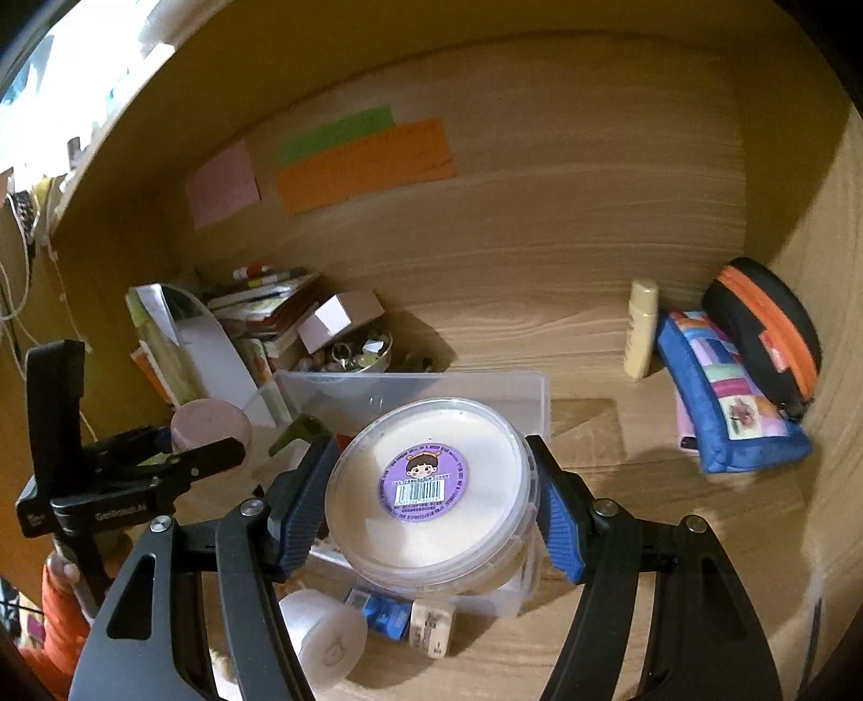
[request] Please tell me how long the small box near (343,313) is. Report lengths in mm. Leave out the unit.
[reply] 96
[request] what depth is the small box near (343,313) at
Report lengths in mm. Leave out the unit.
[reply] 322
